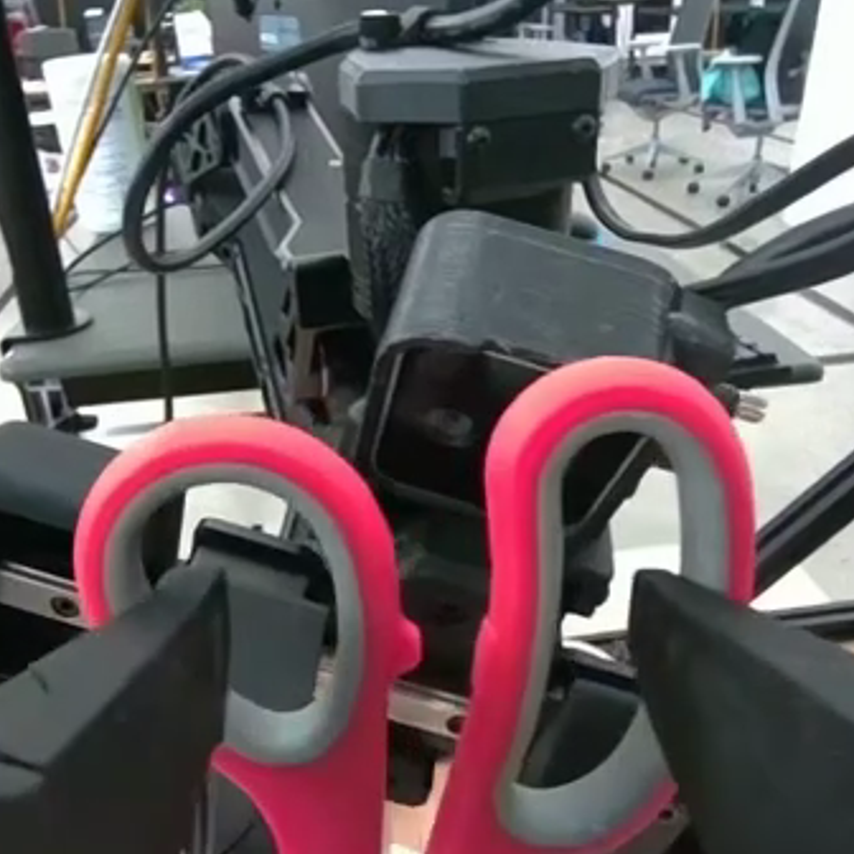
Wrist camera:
**Before grasping the scissors, what lateral and vertical alignment move is needed?**
right by 0.012m; down by 0.034m

**what is distance of the scissors to the camera**
0.115m

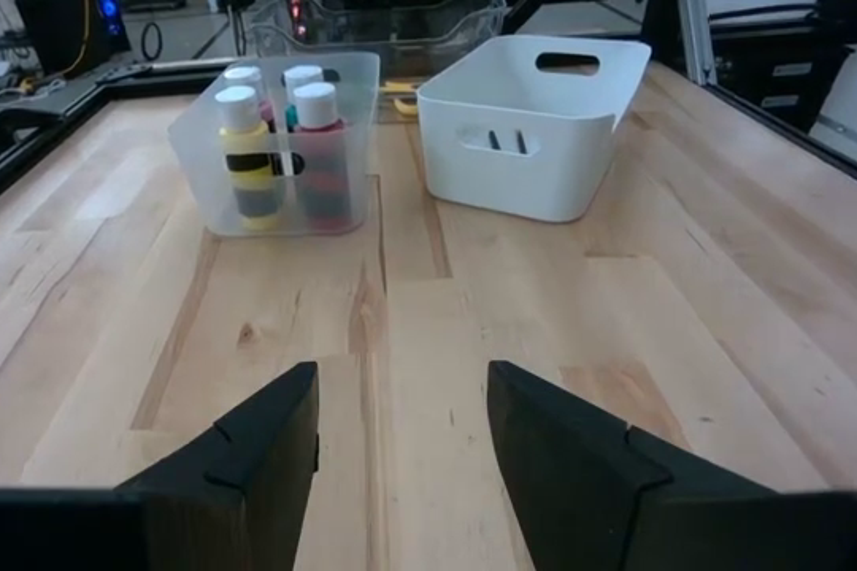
**Before grasping the smooth white plastic bin located at (475,172), what lateral and vertical alignment move is needed?**
right by 0.074m; up by 0.009m

**what is distance of the smooth white plastic bin located at (475,172) to the camera**
0.374m

